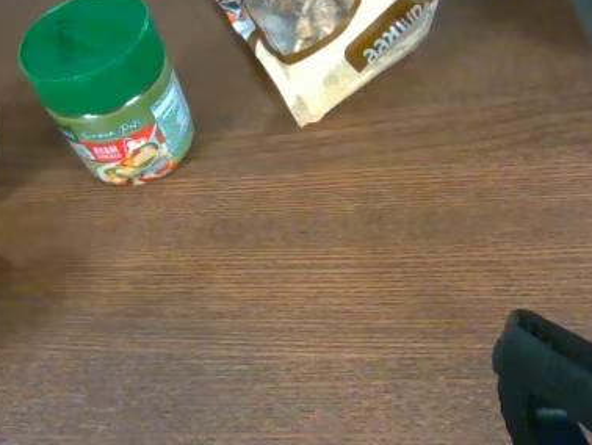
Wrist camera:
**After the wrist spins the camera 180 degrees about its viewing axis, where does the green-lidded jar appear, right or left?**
Right.

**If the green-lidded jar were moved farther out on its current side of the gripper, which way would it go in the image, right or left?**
Left.

